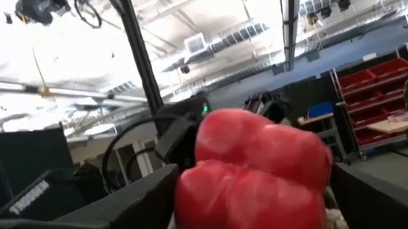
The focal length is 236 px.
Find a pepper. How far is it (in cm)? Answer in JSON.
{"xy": [252, 182], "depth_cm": 8.5}
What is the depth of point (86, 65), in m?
3.549
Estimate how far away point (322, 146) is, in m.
0.095
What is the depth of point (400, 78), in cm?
363.0
